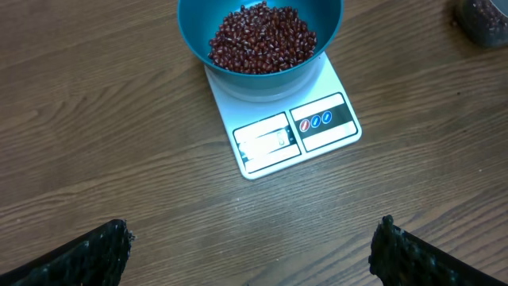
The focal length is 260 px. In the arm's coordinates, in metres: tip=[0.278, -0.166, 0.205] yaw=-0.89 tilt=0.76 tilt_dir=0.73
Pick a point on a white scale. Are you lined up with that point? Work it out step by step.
White scale: pixel (284, 129)
Spot straight below the gripper: (261, 228)
Gap right in the picture ≈ 0.027 m
Gap up in the picture ≈ 0.113 m
Picture right, in the arm's axes = (cos(yaw), sin(yaw)) = (cos(-0.89), sin(-0.89)) = (0.629, -0.777)
Picture up, in the arm's axes = (-sin(yaw), cos(yaw)) = (0.777, 0.629)
Move = gap right · picture right + gap up · picture up = 0.027 · (0.629, -0.777) + 0.113 · (0.777, 0.629) = (0.105, 0.050) m
Target = tip + move = (0.278, -0.166) + (0.105, 0.050) = (0.383, -0.116) m
Length of the move = √(0.105² + 0.050²) = 0.116 m
Lined up (within 0.02 m)? 0.116 ≥ 0.02, so no
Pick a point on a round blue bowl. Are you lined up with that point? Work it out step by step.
Round blue bowl: pixel (202, 13)
Spot straight below the gripper: (261, 228)
Gap right in the picture ≈ -0.067 m
Gap up in the picture ≈ 0.236 m
Picture right, in the arm's axes = (cos(yaw), sin(yaw)) = (cos(-0.89), sin(-0.89)) = (0.629, -0.777)
Picture up, in the arm's axes = (-sin(yaw), cos(yaw)) = (0.777, 0.629)
Move = gap right · picture right + gap up · picture up = -0.067 · (0.629, -0.777) + 0.236 · (0.777, 0.629) = (0.141, 0.201) m
Target = tip + move = (0.278, -0.166) + (0.141, 0.201) = (0.419, 0.035) m
Length of the move = √(0.141² + 0.201²) = 0.246 m
Lined up (within 0.02 m)? 0.246 ≥ 0.02, so no
